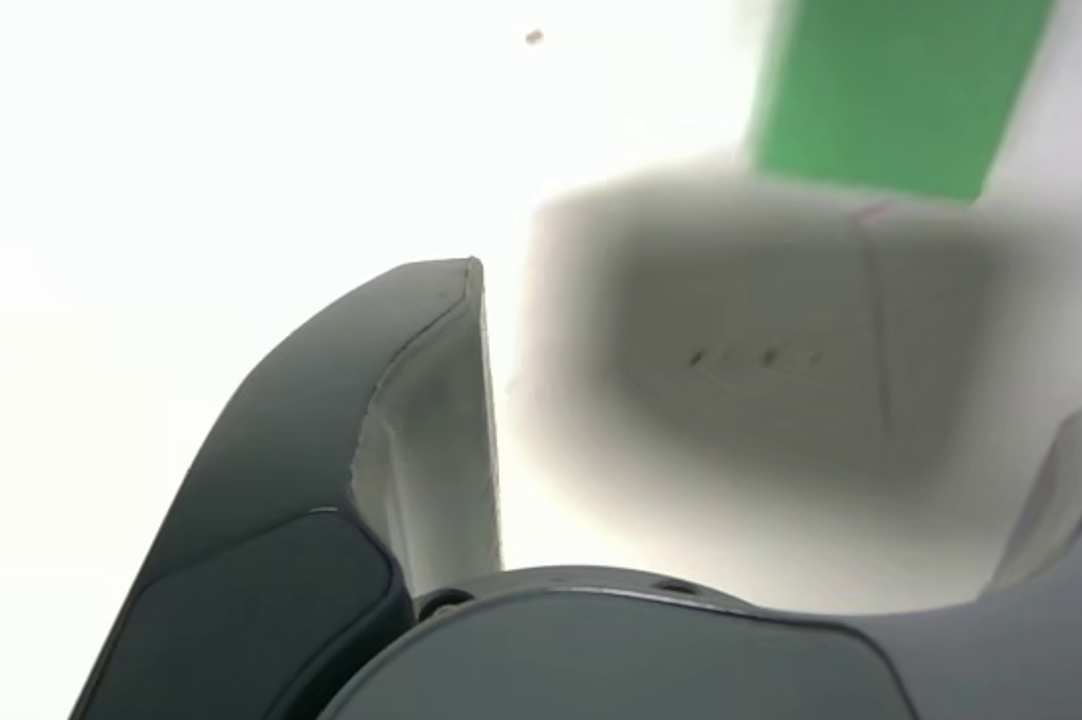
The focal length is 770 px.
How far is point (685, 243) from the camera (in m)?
0.198
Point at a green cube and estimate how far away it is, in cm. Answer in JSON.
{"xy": [902, 73], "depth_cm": 13.6}
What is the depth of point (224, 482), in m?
0.080
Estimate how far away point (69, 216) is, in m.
0.246
